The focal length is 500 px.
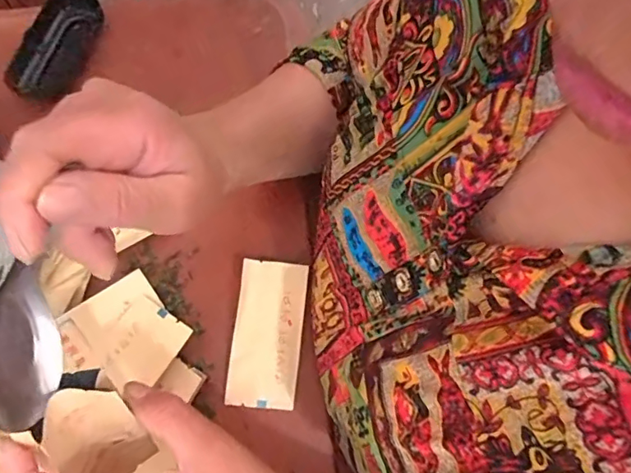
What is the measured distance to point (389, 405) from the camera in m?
0.25

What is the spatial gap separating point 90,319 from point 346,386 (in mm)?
194

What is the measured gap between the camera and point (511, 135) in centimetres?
19.2

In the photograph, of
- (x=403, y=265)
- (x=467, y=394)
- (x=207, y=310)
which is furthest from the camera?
(x=207, y=310)

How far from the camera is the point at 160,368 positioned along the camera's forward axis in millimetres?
354

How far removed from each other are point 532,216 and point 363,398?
0.14 m

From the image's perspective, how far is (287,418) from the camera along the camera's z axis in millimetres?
380

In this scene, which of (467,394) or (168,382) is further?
(168,382)

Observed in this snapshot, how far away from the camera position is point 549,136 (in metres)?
0.19

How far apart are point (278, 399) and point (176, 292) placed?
0.12 m

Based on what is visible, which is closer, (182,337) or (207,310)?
(182,337)

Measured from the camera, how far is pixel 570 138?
18.6 cm

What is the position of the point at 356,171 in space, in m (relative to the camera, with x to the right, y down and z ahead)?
(0.024, -0.038, 0.293)

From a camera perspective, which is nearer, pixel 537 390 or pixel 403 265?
pixel 537 390

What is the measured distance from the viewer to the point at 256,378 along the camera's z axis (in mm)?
376

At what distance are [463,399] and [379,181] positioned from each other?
12.0cm

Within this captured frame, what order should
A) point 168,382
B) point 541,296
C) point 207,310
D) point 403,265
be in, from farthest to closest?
point 207,310
point 168,382
point 403,265
point 541,296

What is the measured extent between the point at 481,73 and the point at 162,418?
226 mm

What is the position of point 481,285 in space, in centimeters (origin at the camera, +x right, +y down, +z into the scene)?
(7.1, 2.1, 21.5)

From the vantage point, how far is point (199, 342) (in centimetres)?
38.7

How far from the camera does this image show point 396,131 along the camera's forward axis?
26.6 centimetres

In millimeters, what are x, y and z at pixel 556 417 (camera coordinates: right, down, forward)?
(89, 67, 184)

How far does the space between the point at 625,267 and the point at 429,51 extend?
14.9 cm
